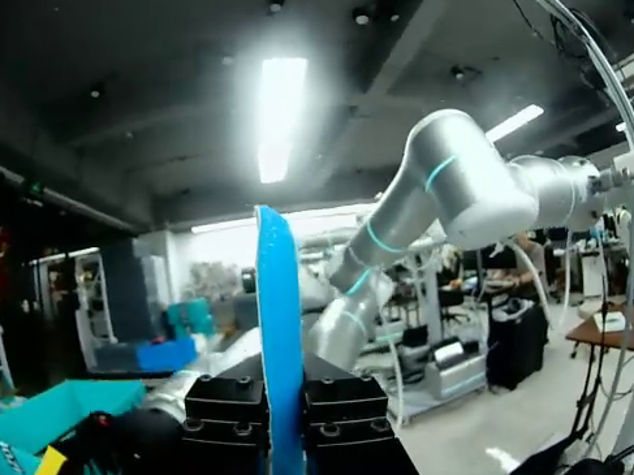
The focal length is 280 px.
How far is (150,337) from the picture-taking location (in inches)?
56.44

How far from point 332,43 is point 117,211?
15.114 ft

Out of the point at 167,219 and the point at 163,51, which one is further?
the point at 167,219

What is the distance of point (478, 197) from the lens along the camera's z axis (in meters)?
0.274

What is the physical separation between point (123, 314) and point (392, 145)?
4998 mm

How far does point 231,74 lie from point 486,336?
138.46 inches

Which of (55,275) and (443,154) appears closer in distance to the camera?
(443,154)

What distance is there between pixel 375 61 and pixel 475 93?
2.004 metres

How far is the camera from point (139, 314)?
4.762 ft

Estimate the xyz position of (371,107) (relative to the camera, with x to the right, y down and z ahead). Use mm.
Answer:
(693, -1593, 3062)

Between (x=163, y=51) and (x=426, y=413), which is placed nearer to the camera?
(x=426, y=413)

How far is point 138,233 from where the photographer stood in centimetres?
563.8

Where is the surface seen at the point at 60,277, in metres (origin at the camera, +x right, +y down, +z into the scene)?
(-4.193, 0.577, 3.017)

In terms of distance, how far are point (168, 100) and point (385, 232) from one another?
3004 millimetres

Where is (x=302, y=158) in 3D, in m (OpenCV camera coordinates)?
(-0.251, -1.513, 5.088)

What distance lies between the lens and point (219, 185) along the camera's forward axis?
19.279 feet

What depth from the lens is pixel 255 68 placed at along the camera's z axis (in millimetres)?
2516

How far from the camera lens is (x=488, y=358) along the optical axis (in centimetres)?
160.2

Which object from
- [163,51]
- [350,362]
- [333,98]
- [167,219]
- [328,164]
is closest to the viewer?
[350,362]

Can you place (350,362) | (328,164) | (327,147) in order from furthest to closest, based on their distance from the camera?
(328,164), (327,147), (350,362)

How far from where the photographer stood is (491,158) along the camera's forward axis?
28.0 centimetres

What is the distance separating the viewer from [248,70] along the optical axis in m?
2.529

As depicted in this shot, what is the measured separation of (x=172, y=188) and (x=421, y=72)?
5217mm
